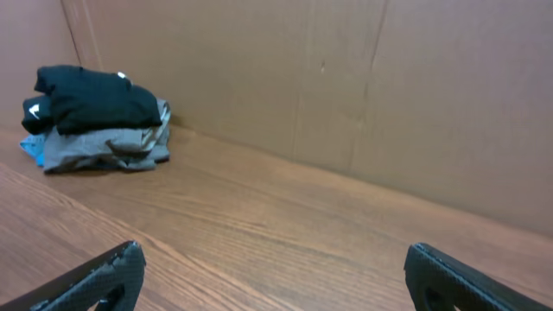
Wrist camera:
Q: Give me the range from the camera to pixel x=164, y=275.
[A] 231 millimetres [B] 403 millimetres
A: B
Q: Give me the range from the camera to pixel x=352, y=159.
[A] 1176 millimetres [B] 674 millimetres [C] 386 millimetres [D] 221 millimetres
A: B
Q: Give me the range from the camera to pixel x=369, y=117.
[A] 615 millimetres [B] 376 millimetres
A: A
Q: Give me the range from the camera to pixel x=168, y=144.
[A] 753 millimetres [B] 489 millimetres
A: A
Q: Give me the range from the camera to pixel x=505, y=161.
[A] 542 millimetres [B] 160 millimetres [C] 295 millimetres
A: A
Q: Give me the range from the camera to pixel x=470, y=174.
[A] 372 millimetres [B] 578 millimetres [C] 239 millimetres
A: B
